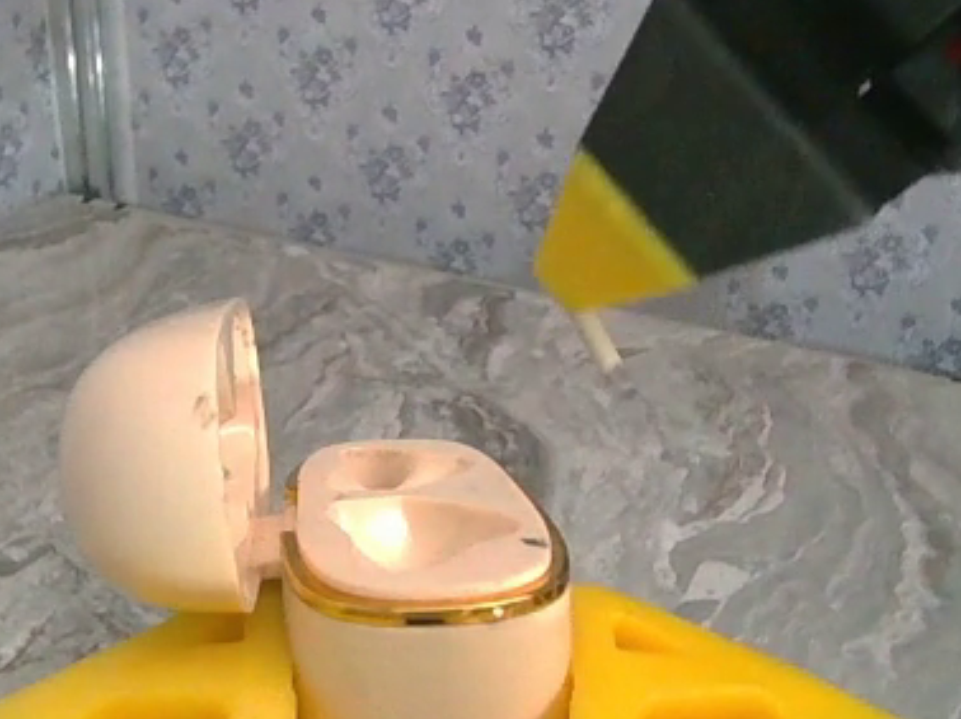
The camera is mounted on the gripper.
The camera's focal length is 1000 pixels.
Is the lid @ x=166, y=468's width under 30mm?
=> Yes.
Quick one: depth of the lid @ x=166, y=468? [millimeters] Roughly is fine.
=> I'd say 69mm.
